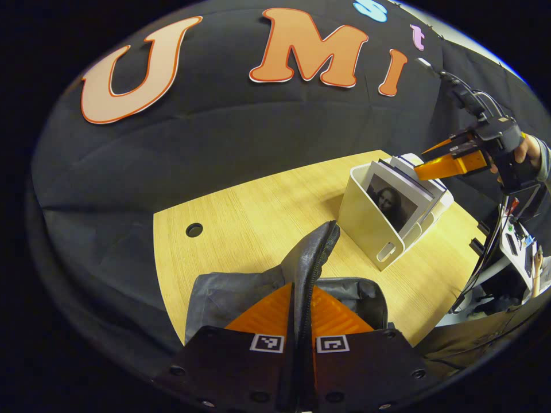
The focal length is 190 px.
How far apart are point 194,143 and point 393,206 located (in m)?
0.519

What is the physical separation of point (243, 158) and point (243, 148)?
0.124ft

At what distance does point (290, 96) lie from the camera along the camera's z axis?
0.431 metres

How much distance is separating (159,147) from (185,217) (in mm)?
263

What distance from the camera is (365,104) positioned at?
1.837 ft

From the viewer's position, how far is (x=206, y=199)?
0.601 meters

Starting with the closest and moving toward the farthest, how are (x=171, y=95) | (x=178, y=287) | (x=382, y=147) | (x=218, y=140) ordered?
(x=171, y=95)
(x=178, y=287)
(x=218, y=140)
(x=382, y=147)

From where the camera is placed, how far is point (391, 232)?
32.5cm

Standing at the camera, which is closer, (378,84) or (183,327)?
(183,327)

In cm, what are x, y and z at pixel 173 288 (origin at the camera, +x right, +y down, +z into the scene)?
(-26.7, 22.9, 37.2)

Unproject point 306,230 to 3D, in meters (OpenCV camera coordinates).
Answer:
(0.088, 0.077, 0.510)

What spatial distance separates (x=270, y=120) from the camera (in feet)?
1.580

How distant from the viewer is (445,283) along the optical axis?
0.323m

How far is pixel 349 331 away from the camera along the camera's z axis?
6.7cm

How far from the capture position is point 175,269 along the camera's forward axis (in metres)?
0.413

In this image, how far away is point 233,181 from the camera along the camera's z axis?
2.020 ft

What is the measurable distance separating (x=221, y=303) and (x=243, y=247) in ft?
0.618

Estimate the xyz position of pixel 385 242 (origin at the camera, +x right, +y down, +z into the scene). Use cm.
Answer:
(24.7, 9.2, 35.2)

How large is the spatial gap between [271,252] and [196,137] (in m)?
0.395

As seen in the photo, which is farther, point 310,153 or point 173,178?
point 310,153

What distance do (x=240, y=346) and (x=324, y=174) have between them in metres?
0.725

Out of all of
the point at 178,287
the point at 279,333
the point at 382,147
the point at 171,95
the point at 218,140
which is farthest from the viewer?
the point at 382,147
